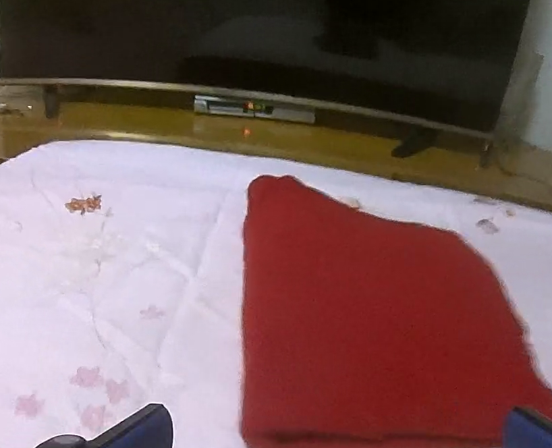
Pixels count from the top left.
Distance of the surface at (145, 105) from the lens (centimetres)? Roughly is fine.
115 cm.

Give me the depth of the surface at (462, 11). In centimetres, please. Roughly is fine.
93 cm.

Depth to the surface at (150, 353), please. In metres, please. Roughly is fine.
0.33 m.

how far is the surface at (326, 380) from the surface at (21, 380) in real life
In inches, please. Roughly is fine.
8 in.

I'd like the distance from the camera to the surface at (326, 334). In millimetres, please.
320 mm.

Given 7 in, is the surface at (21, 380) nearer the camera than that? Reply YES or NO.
NO.

